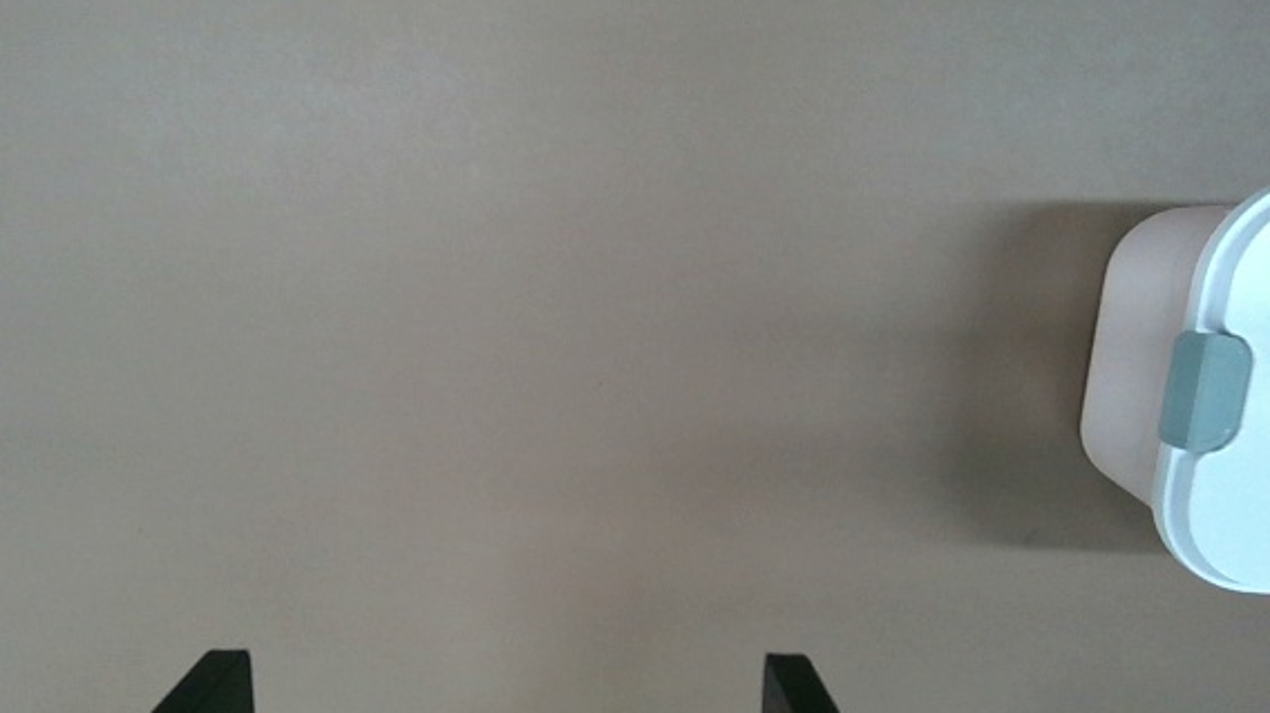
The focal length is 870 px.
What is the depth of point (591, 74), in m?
0.593
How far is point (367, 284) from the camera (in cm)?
62.7
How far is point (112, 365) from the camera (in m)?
0.646
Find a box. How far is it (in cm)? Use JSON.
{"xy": [1204, 387], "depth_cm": 46.4}
